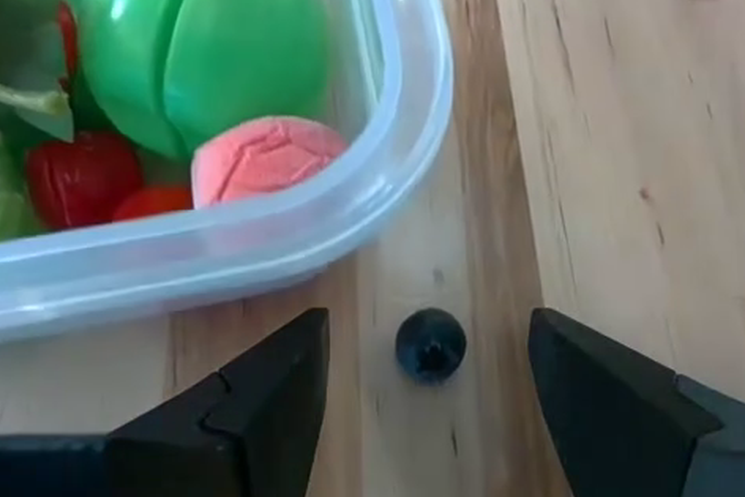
the small dark berry distance (gripper tips) (millimetres) = 3
